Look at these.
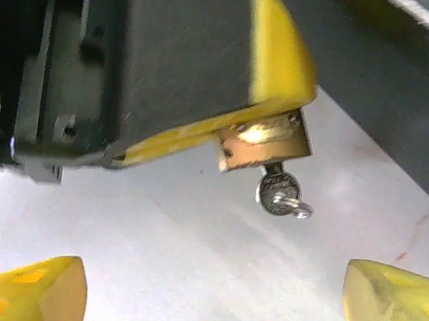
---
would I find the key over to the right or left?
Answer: Right
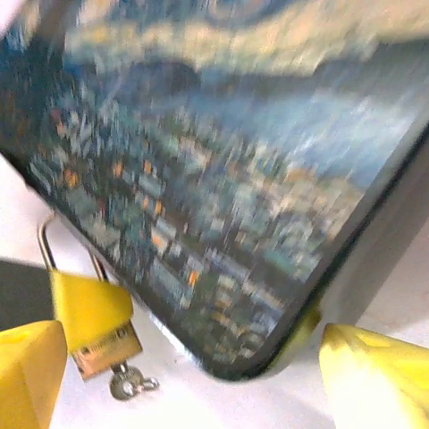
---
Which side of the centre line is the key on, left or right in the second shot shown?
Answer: Left
